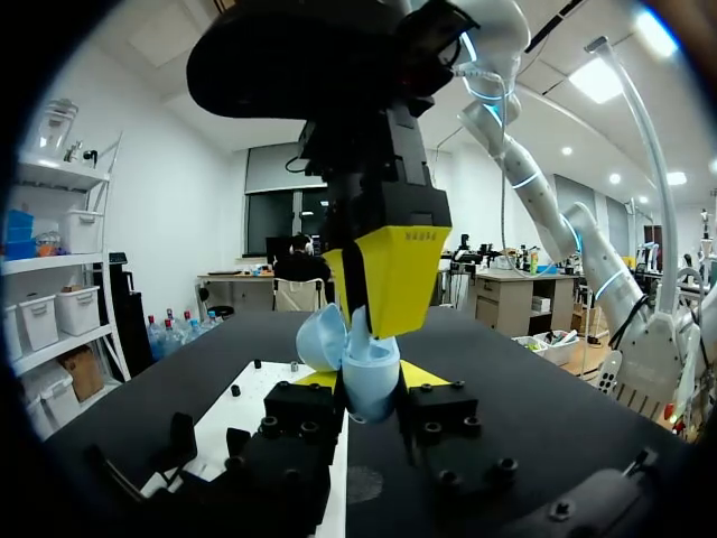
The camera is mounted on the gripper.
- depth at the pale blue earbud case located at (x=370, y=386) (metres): 0.08
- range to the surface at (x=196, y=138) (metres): 1.84
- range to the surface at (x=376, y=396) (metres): 0.08
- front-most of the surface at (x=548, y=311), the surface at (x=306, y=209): surface at (x=548, y=311)
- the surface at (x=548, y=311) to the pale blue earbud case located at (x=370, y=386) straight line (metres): 2.18
